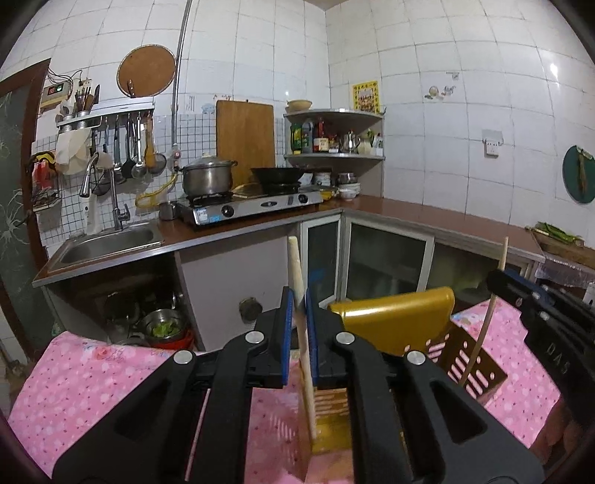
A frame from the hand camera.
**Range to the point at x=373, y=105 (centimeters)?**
151.1

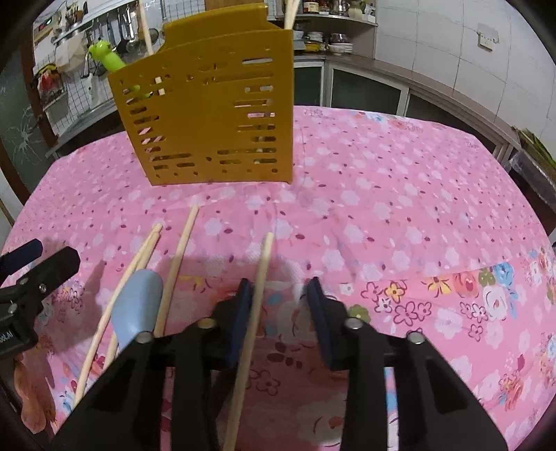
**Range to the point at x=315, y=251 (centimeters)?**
14.1

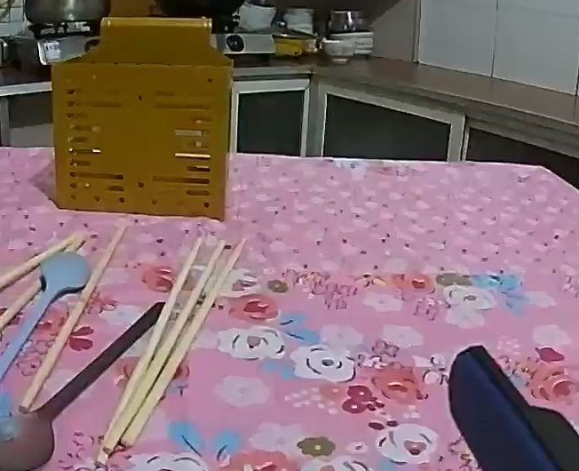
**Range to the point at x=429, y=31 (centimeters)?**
188.3

